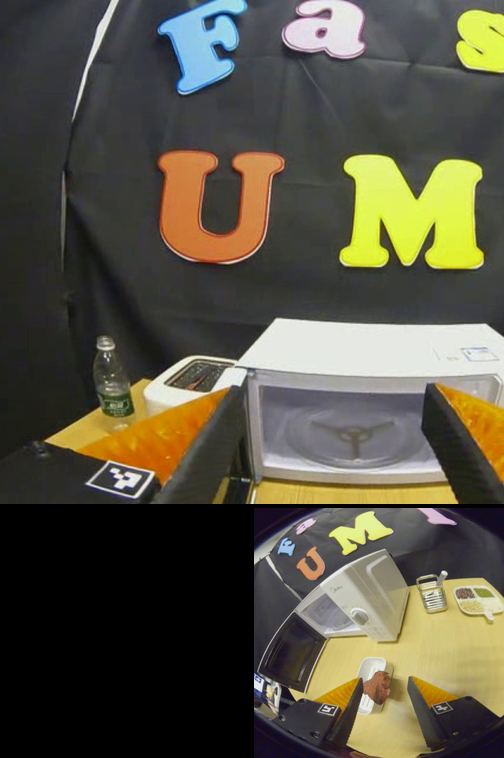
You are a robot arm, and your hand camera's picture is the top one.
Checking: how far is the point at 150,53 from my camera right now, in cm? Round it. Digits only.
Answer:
89
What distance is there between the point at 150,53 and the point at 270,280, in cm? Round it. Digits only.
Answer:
76
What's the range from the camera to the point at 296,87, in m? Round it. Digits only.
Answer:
0.84
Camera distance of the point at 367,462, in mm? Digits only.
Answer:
471
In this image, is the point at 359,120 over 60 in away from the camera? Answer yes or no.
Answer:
no
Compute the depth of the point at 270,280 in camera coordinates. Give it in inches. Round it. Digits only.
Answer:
33
